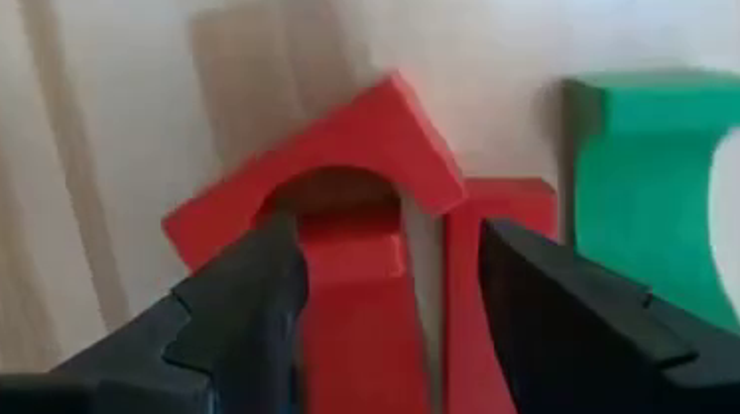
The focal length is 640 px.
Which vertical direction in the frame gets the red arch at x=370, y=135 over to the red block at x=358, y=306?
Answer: down
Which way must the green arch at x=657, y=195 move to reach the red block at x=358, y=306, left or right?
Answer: left
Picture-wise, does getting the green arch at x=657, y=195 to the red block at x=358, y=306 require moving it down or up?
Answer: down
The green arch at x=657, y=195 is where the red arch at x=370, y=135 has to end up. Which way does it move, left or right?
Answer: right
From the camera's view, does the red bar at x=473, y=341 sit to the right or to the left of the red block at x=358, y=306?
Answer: right
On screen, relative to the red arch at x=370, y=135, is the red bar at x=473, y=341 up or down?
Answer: down
